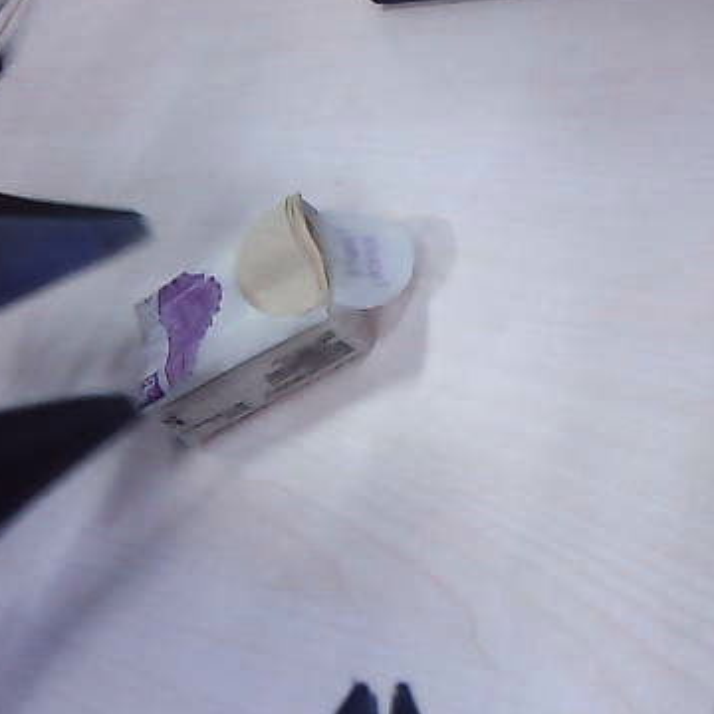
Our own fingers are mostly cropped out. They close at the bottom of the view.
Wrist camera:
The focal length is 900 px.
| the packet seen at (254,336) lateral displacement relative to the gripper | left by 63 millimetres |
| camera-to-packet seen at (254,336) distance | 281 millimetres |
